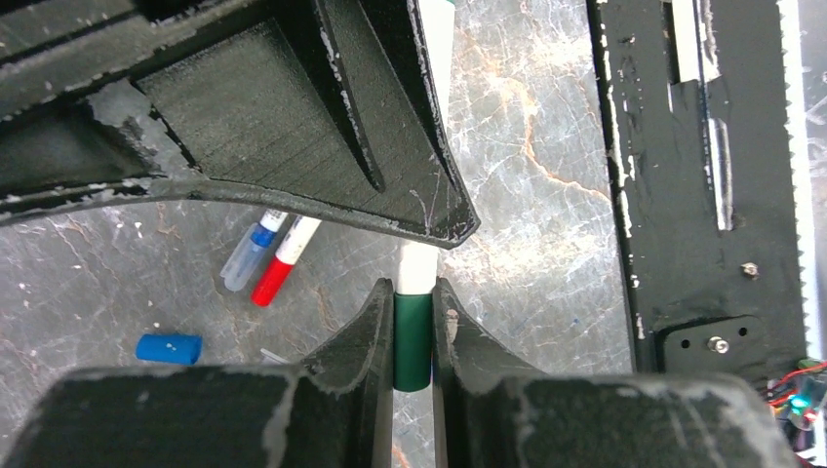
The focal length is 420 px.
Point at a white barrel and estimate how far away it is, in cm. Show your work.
Location: (419, 263)
Edges: (398, 266), (436, 271)
Span in pixels = √((436 - 398)² + (271 - 266)²) = 38 px
True span ≈ 1.2 cm
Distance = focal length × true span / span in pixels = 420 × 1.2 / 38 = 13.3 cm
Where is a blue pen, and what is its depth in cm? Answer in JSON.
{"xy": [249, 255], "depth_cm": 24.5}
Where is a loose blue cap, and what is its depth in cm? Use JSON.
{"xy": [169, 348], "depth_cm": 24.1}
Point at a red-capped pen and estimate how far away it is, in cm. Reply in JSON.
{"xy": [283, 263], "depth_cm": 24.4}
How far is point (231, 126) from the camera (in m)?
0.08
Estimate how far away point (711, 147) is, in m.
0.27
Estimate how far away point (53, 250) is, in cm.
24.2
